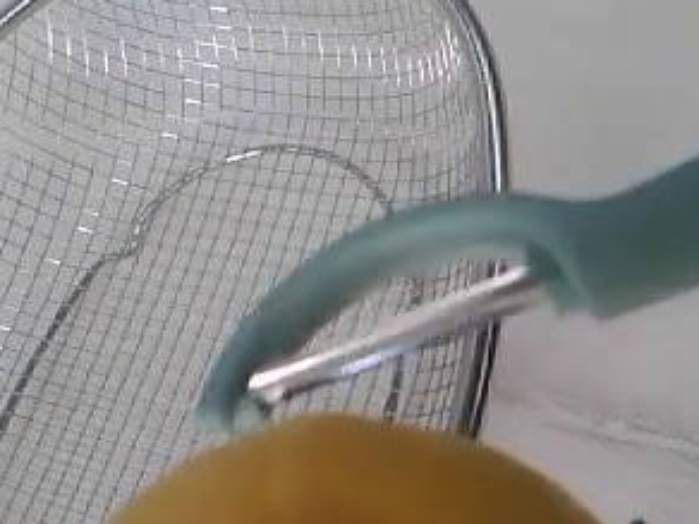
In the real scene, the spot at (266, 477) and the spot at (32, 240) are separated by 12.5 inches, point to point.
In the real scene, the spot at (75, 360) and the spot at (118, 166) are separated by 2.6 inches, point to point.
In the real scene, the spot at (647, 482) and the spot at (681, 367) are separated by 1.3 inches, point to point.
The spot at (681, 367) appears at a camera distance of 12.0 inches.
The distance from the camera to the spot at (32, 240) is 15.3 inches.
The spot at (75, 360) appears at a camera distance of 14.6 inches.
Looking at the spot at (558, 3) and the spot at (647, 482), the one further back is the spot at (558, 3).
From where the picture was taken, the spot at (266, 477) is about 3.4 inches away.
